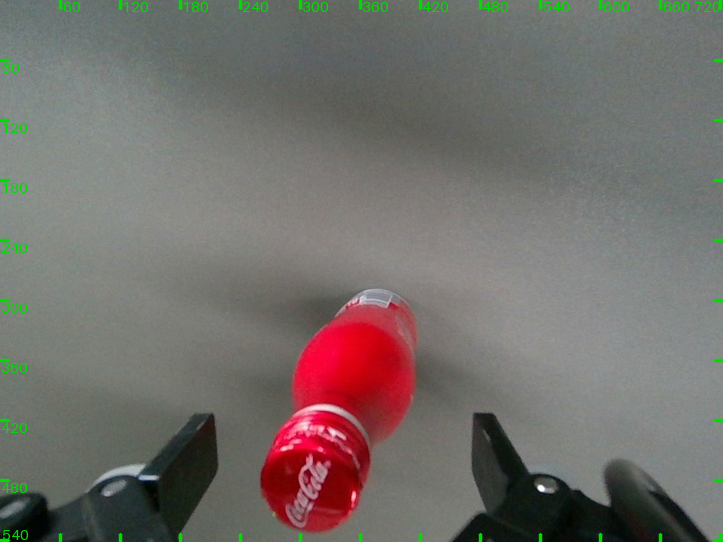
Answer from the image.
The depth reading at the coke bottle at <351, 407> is 13.6 centimeters.
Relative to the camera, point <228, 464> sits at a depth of 30.1 centimeters.
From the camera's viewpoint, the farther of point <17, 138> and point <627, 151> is point <17, 138>.
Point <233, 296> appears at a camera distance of 29.1 centimeters.
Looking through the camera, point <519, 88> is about 26.2 centimeters away.
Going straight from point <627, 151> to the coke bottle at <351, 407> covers 23.2 centimeters.
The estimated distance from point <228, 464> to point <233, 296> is 11.8 centimeters.
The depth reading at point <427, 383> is 28.2 centimeters.
